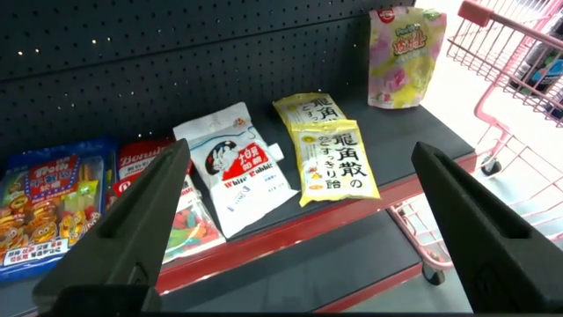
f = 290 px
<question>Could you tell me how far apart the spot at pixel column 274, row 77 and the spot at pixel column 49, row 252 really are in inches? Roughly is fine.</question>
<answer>roughly 19 in</answer>
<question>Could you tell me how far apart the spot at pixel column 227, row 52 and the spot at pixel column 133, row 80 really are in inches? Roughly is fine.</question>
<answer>roughly 7 in</answer>
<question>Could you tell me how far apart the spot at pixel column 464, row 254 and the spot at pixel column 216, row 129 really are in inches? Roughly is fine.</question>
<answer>roughly 19 in</answer>
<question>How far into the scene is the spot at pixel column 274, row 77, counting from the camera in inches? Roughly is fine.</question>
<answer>roughly 24 in</answer>
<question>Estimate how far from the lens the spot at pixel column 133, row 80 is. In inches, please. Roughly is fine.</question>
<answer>roughly 20 in</answer>
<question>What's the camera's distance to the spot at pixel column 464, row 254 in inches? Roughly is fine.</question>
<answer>roughly 4 in</answer>
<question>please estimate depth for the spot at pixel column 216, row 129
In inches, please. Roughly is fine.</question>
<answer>roughly 21 in</answer>
